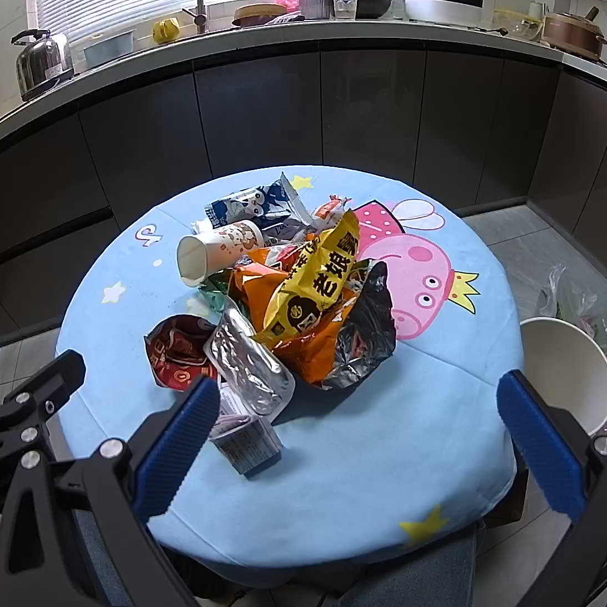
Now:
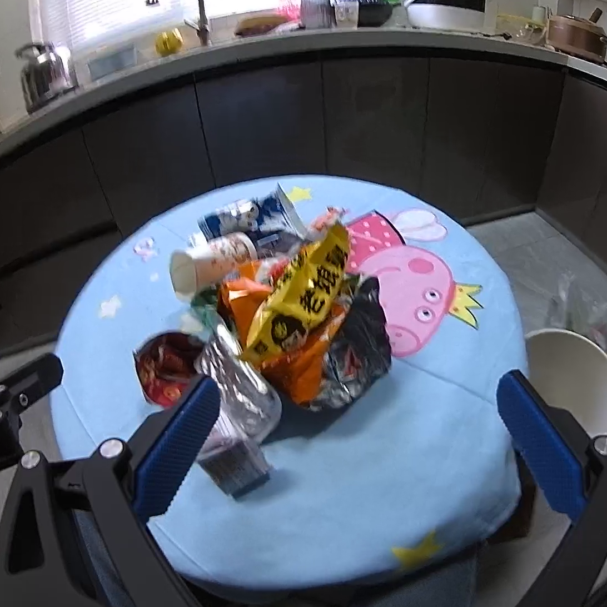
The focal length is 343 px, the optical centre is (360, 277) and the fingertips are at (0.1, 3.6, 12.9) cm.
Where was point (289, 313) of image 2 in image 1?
[304, 295]
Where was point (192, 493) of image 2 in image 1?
[205, 474]
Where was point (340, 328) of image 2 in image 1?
[350, 311]
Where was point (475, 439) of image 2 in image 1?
[475, 419]
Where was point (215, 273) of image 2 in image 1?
[225, 258]
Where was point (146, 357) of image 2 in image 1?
[156, 340]
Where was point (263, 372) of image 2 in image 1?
[276, 353]
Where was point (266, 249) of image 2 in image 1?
[271, 236]
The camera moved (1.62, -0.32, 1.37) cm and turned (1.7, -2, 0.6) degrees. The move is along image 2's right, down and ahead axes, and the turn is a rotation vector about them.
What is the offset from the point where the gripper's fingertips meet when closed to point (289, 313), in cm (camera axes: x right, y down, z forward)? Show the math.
In image 1: (304, 295)
Lens distortion: small
Corrected for the turn = (304, 295) rotated by (-1.7, 2, -0.6) degrees = (316, 306)
Shift in x = 316 - 289 = 27 px
Pixels from centre = 316 - 360 = -44 px
Depth = (focal length · move right - pixels from centre · move ahead) / shift = (343 · 1.62 - (-44) · 1.37) / 27 = (555.66 - (-60.28)) / 27 = 615.94 / 27 = 22.8 cm
Right of the camera ≈ -4.9 cm
Down from the camera ≈ 2.4 cm
Offset = (right, down, depth) - fingertips = (-4.9, 2.4, 22.8) - (0.1, 3.6, 12.9) = (-5.0, -1.2, 9.9) cm
Between the fingers? no
